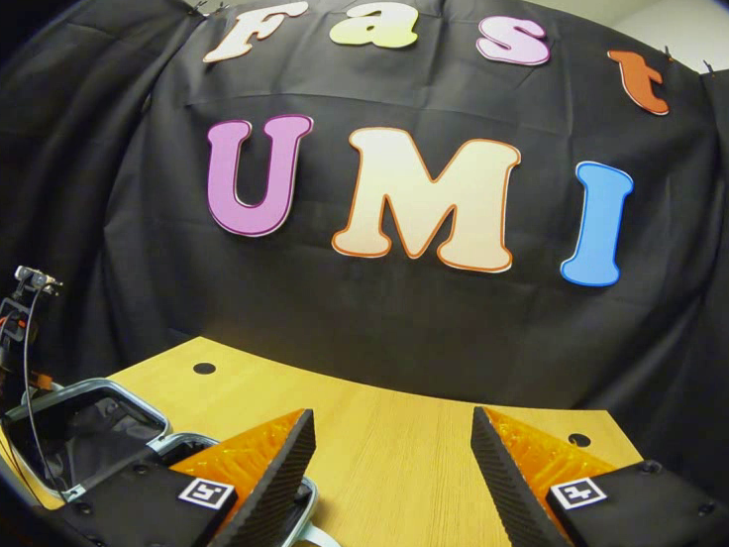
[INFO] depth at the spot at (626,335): 0.58 m
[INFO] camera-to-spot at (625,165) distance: 0.54 m
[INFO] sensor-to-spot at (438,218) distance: 0.65 m
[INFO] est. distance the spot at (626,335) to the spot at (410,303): 0.57 m
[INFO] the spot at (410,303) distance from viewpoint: 0.69 m
